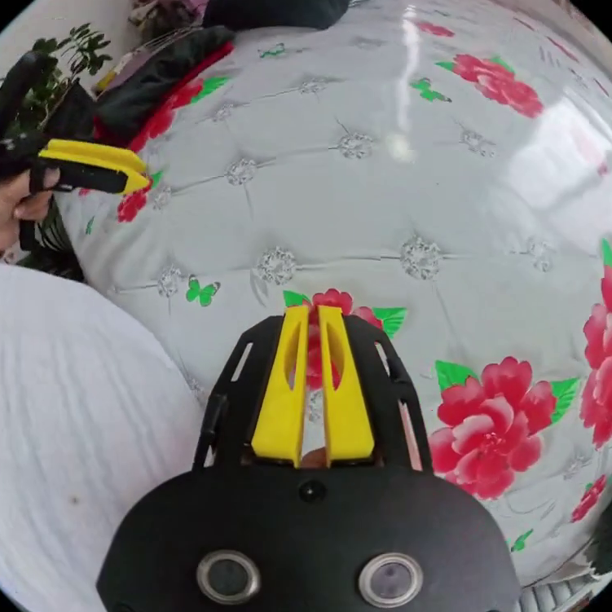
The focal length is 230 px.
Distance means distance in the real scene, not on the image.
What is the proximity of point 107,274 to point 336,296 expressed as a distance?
0.699 ft

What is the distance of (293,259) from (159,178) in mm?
159

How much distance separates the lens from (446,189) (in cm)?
10.8

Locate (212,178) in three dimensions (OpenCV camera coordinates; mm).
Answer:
(-69, -96, 148)

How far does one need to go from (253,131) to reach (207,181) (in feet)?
0.17

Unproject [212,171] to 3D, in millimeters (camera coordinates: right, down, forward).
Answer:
(-70, -102, 149)

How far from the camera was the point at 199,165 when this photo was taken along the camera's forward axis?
15.3 centimetres

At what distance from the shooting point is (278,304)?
12.9cm

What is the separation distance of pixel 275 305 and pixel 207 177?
11.4 centimetres

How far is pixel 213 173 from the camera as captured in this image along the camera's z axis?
14.8 cm

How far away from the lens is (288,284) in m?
0.13

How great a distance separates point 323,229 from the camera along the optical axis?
12.4 centimetres

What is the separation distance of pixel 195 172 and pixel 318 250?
125 millimetres

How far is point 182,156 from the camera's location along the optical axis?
16.0 cm

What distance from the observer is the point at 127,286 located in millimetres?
161

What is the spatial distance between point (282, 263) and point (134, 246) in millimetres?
144

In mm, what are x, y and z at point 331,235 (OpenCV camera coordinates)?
(14, -39, 123)

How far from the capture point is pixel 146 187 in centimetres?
16.8
